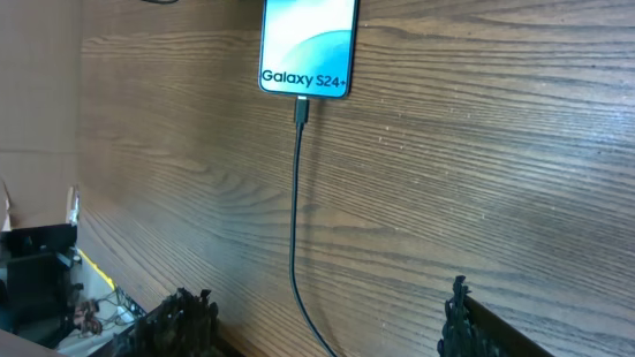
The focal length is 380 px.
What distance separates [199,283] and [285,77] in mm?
300

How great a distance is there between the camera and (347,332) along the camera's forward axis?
0.333 m

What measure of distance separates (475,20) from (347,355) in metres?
0.291

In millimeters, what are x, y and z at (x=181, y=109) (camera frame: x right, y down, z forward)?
(-181, -91, 502)

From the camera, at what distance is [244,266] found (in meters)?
0.425

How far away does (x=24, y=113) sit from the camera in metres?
0.691

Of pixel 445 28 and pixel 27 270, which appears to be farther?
pixel 27 270

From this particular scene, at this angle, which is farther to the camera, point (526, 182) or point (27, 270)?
point (27, 270)

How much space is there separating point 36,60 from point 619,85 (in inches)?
33.75

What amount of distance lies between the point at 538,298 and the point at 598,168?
88 millimetres

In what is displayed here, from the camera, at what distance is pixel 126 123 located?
617 millimetres

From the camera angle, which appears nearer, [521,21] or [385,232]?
[521,21]

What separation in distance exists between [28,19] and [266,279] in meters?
0.664

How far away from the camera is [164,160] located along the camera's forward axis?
0.538 meters

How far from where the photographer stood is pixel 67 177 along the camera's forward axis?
0.758m

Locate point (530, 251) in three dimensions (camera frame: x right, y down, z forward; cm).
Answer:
(13.6, 4.7, 23.3)

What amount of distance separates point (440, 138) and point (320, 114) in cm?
11.7

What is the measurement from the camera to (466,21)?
0.253 m

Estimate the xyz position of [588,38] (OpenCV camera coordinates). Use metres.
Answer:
(0.157, -0.081, 0.208)

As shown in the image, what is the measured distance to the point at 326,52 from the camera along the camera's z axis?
1.038 ft

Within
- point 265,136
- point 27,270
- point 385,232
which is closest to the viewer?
point 385,232

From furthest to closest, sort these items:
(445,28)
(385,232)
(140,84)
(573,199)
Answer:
(140,84) > (385,232) > (445,28) > (573,199)

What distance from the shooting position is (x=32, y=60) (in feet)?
2.258
